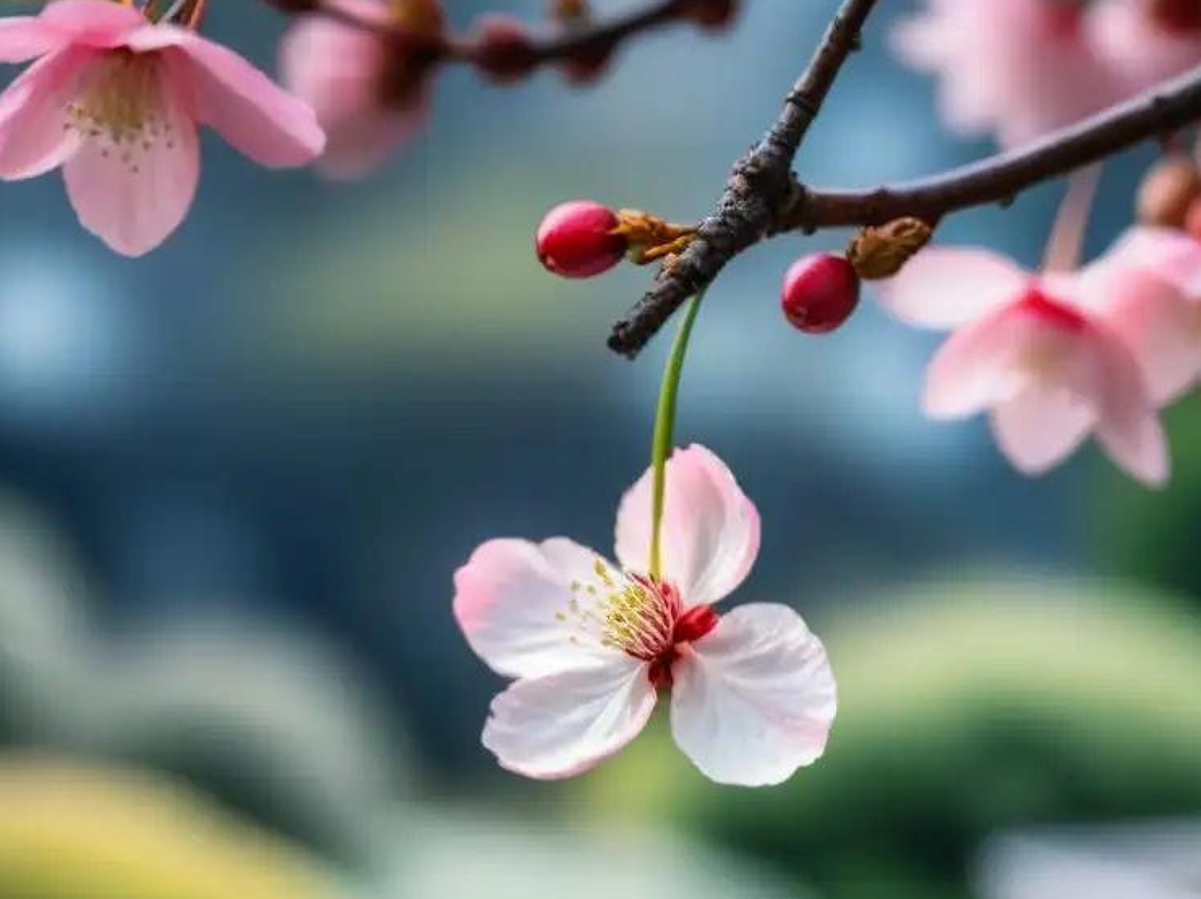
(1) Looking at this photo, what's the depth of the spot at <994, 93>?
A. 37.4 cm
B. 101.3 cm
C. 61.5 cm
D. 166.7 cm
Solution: A
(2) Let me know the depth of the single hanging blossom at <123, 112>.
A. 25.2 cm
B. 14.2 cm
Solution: A
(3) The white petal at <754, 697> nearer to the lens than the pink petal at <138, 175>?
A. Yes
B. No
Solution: A
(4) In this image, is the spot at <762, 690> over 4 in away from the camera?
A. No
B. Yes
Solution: B
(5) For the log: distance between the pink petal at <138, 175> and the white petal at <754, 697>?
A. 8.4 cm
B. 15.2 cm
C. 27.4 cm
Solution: A
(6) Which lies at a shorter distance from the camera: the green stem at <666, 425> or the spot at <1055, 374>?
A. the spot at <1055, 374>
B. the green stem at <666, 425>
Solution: B
